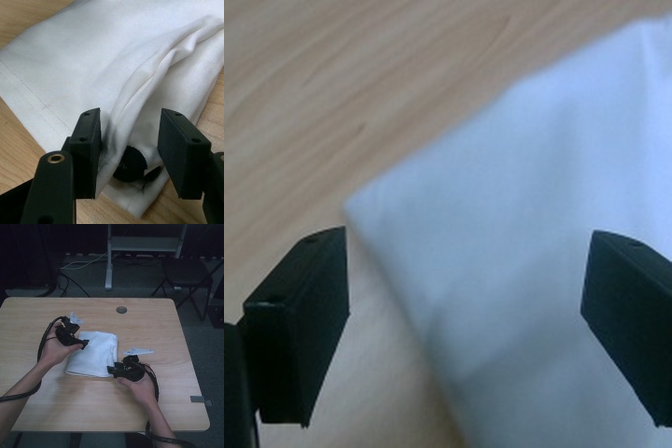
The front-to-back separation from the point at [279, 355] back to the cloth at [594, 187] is 101mm.
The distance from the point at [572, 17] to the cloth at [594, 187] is 104mm.
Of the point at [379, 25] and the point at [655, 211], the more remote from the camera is the point at [379, 25].
